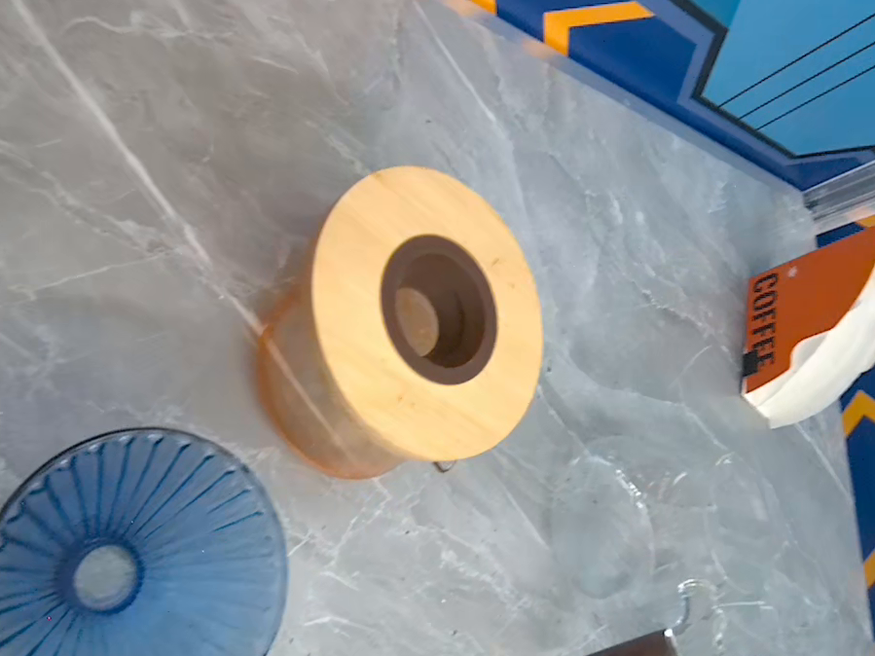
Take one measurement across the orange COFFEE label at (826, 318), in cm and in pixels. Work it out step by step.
Physical size ≈ 11.8 cm
Edges: (799, 258), (855, 381)
Size in pixels = √((855 − 799)² + (381 − 258)²) = 135 px
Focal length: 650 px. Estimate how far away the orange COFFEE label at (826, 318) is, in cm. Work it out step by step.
Depth = focal length × physical size / size in pixels = 650 × 11.8 / 135 = 56.8 cm
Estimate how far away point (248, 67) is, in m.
0.359
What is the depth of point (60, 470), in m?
0.209
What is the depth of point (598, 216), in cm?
52.8
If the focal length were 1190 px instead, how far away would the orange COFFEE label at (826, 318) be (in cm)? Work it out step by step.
Depth = focal length × physical size / size in pixels = 1190 × 11.8 / 135 = 104.0 cm
